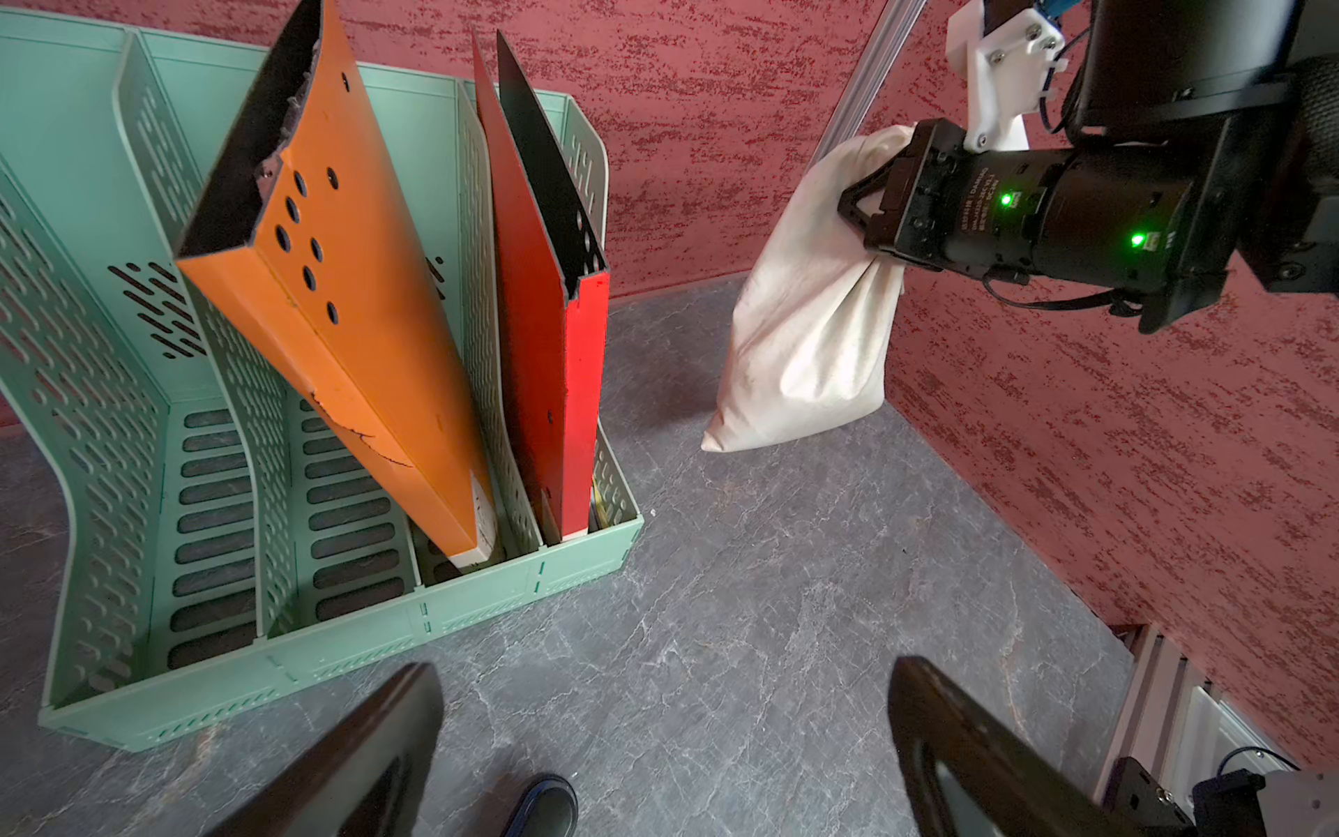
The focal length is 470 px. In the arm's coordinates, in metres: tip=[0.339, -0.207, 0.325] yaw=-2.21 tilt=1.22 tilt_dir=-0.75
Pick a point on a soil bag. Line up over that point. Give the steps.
Soil bag: pixel (805, 327)
Spot straight below the gripper: (538, 805)
Gap right in the image ≈ 0.128 m
Gap up in the image ≈ 0.246 m
Image right, in the arm's axes = (cos(yaw), sin(yaw)) = (cos(-2.21), sin(-2.21)) = (-0.597, -0.803)
Image up, in the arm's axes = (-sin(yaw), cos(yaw)) = (0.803, -0.597)
Move = gap right × image right + gap up × image up = 0.128 × (-0.597, -0.803) + 0.246 × (0.803, -0.597) = (0.121, -0.250) m
Target = tip + move = (0.339, -0.207) + (0.121, -0.250) = (0.460, -0.457) m
Length of the move = √(0.121² + (-0.250)²) = 0.278 m
Lined up before moving (within 0.02 m)? 0.278 ≥ 0.02, so no
